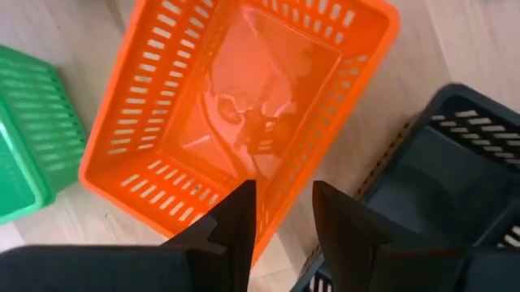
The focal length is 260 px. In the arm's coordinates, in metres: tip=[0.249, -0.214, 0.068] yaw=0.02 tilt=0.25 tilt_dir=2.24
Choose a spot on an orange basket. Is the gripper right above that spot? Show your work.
Orange basket: pixel (281, 206)
Going straight down, the gripper lands at: (290, 175)
Error right in the image ≈ -0.004 m
Error up in the image ≈ -0.015 m
Image right, in the arm's axes = (cos(yaw), sin(yaw)) = (cos(0.02), sin(0.02)) = (1.000, 0.020)
Image up, in the arm's axes = (-sin(yaw), cos(yaw)) = (-0.020, 1.000)
Move = error right × image right + error up × image up = -0.004 × (1.000, 0.020) + (-0.015) × (-0.020, 1.000) = (-0.004, -0.015) m
Target = tip + move = (0.249, -0.214) + (-0.004, -0.015) = (0.245, -0.229) m
Length of the move = √((-0.004)² + (-0.015)²) = 0.016 m
Lined up (within 0.02 m)? 0.016 < 0.02, so yes
